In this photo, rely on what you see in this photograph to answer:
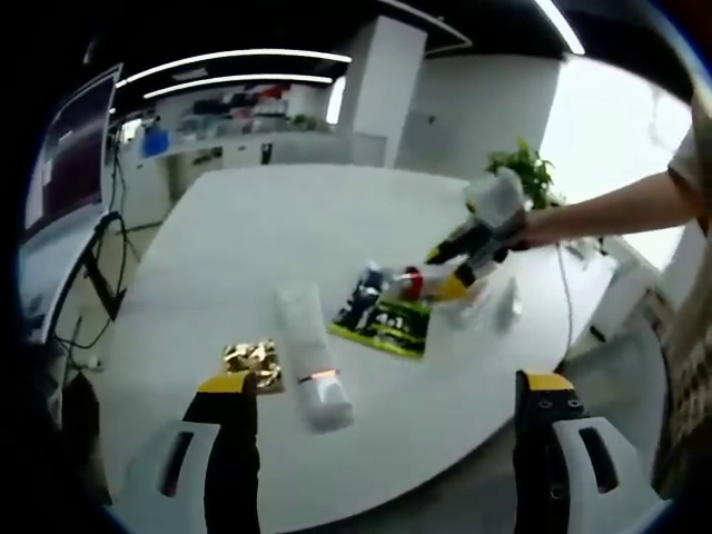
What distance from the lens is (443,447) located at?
176 mm

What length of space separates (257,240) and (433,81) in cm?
354.1

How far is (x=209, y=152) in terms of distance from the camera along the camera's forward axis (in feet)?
9.856

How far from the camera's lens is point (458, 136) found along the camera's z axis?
252.1 cm

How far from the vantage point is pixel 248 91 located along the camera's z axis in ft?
10.187

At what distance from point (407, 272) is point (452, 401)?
18.9 centimetres

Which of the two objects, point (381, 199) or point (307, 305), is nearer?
point (307, 305)

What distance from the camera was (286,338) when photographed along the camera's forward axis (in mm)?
249

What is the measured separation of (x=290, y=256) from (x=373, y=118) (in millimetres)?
2649

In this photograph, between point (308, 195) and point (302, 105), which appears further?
point (302, 105)

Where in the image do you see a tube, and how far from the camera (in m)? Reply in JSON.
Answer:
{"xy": [312, 362], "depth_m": 0.205}

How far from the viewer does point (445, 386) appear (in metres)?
0.237

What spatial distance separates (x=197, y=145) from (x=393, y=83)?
91.58 inches

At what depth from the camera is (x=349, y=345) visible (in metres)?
0.263

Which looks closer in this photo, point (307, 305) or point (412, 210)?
point (307, 305)

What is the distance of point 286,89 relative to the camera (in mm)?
3648

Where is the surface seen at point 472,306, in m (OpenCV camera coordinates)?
(0.138, 0.049, 0.329)

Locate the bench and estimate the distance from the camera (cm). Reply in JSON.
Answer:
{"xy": [245, 245], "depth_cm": 38.2}

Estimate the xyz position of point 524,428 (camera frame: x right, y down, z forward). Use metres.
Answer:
(0.054, 0.058, 0.061)
